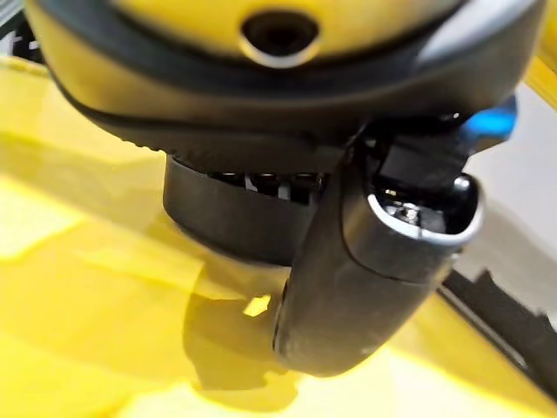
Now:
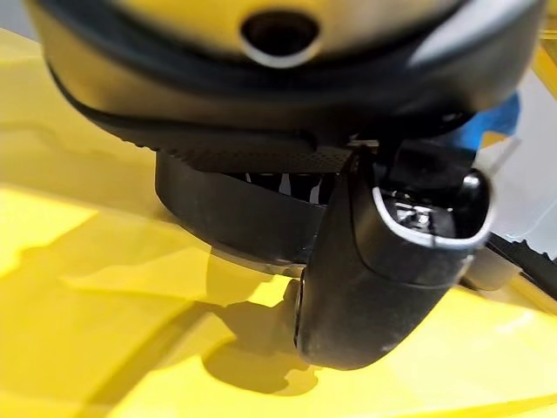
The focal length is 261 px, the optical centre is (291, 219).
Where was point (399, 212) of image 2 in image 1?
moved
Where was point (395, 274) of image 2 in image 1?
on the gripper
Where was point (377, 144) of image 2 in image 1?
on the gripper
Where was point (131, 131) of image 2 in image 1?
on the gripper
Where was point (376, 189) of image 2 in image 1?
moved
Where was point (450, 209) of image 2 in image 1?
on the gripper
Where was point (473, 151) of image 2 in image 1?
on the gripper
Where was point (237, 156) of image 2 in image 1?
on the gripper
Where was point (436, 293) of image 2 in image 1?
on the gripper
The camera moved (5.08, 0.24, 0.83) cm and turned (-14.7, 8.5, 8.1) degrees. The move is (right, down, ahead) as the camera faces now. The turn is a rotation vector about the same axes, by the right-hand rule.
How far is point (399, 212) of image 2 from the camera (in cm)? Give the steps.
Match in image 1: it moved, so can't triangulate
Depth by eye ≈ 5.8 cm
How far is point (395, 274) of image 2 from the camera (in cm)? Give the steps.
Match in image 1: it moves with the camera, so can't triangulate
Depth by eye ≈ 6.0 cm
